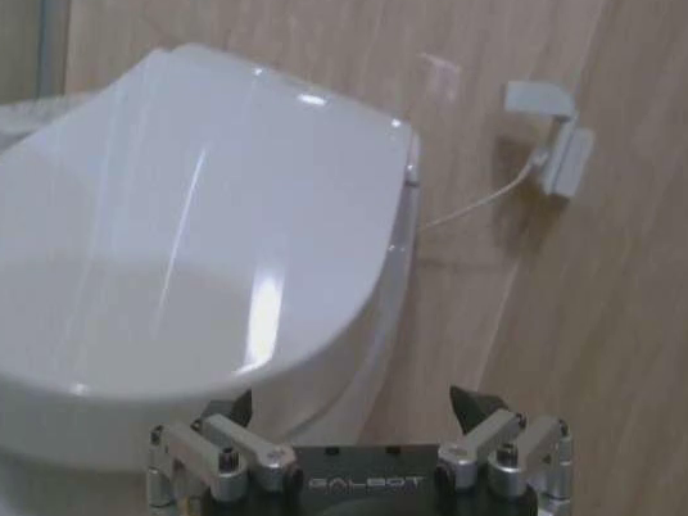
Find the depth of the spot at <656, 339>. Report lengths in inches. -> The estimated depth of the spot at <656, 339> from the camera is 18.6 in.
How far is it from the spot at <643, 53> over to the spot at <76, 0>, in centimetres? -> In the real scene, the spot at <643, 53> and the spot at <76, 0> are separated by 106.5 cm, point to point.
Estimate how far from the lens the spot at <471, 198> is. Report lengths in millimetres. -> Relative to the camera, the spot at <471, 198> sits at a depth of 829 mm.
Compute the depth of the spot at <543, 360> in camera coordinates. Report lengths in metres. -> Relative to the camera, the spot at <543, 360> sits at a depth of 0.714 m.
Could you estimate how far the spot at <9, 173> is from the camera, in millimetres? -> The depth of the spot at <9, 173> is 357 mm.
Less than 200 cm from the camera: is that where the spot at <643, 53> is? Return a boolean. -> true
